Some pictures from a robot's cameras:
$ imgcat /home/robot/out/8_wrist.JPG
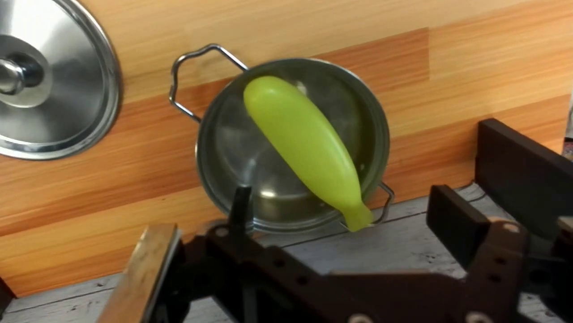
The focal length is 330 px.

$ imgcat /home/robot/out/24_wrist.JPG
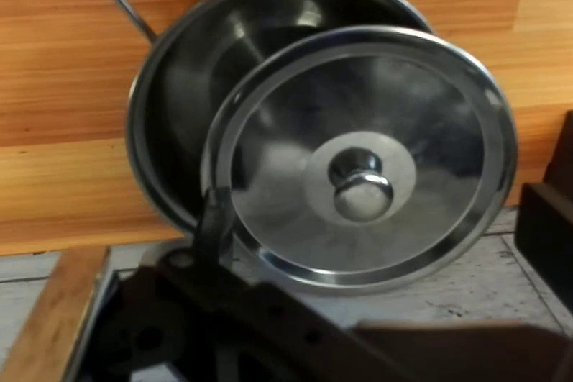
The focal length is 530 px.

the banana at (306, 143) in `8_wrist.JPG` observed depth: 16.7 cm
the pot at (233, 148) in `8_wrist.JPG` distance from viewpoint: 19.2 cm
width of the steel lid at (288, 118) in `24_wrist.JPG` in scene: 9.2 cm
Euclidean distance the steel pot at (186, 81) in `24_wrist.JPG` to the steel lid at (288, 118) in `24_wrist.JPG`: 3.5 cm
